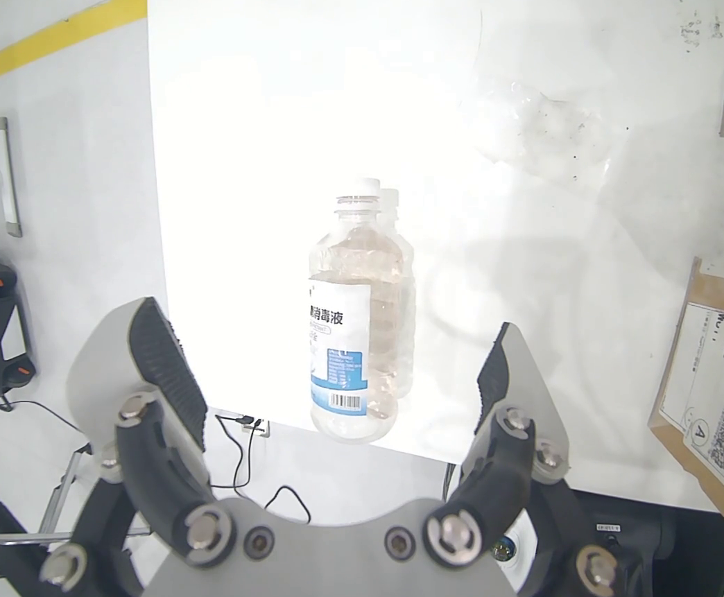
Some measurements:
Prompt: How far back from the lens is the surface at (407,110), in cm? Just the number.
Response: 23.5

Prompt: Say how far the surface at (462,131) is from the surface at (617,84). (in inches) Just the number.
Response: 3.6

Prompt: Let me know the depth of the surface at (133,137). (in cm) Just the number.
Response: 100.2

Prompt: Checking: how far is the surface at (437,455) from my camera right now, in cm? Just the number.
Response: 27.8

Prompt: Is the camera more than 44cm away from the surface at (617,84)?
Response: No.

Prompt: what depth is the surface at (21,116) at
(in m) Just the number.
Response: 1.115

